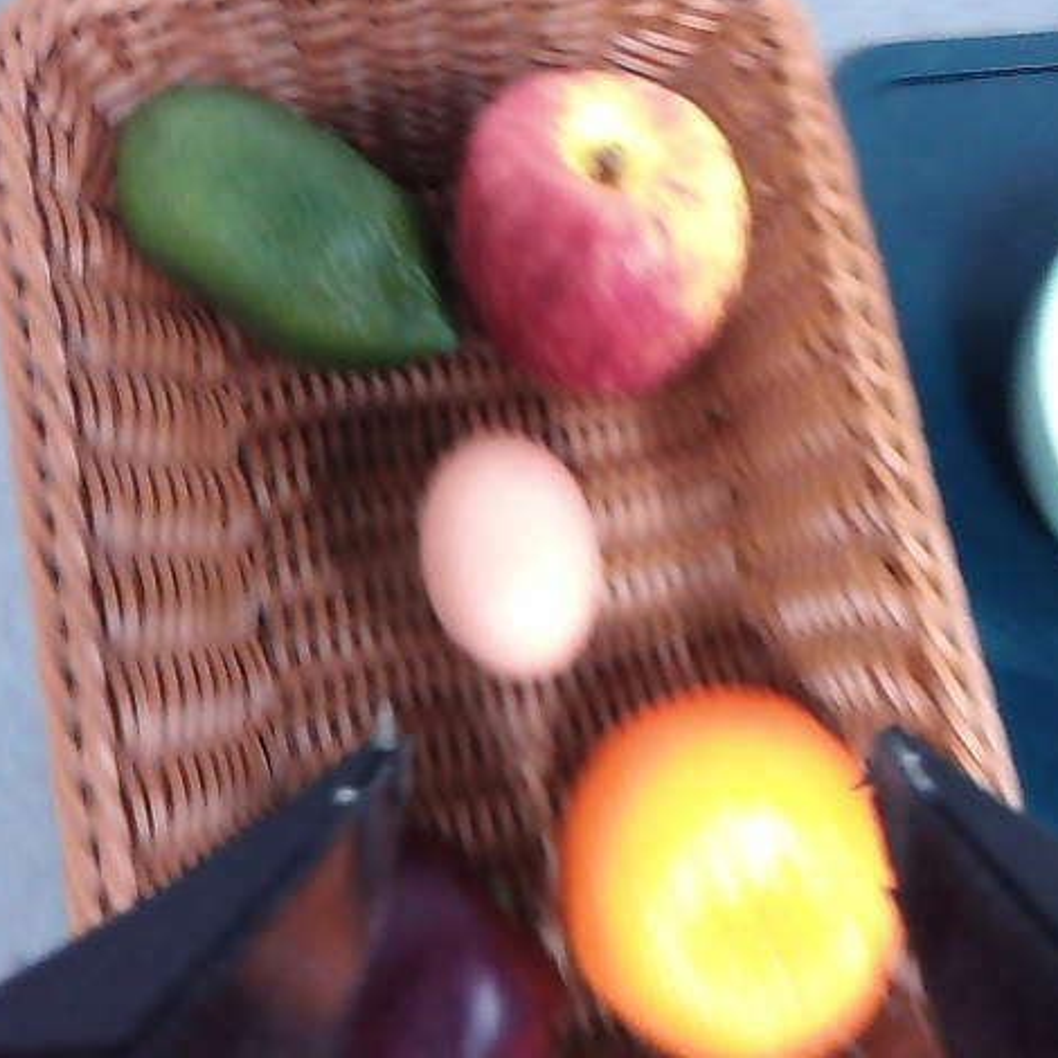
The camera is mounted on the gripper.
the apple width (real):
0.066 m
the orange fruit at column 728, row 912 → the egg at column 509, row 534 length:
0.096 m
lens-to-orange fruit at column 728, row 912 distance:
0.213 m
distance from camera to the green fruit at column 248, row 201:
0.228 m
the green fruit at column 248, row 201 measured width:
0.048 m
